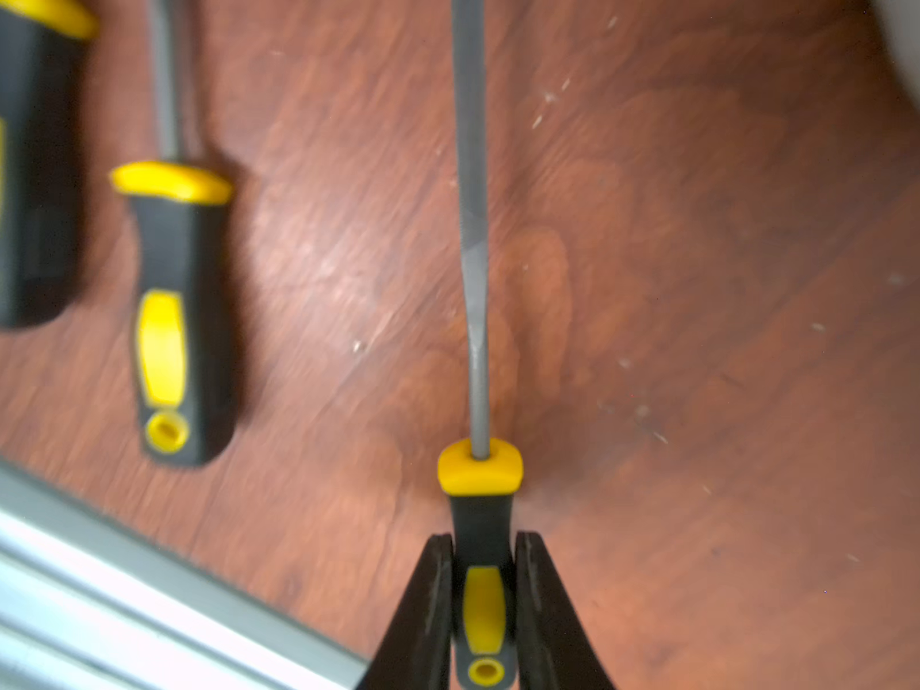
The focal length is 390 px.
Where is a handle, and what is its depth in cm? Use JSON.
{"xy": [184, 357], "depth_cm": 8.1}
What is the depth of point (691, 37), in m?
0.07
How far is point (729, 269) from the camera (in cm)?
8.8
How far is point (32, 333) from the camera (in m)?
0.09
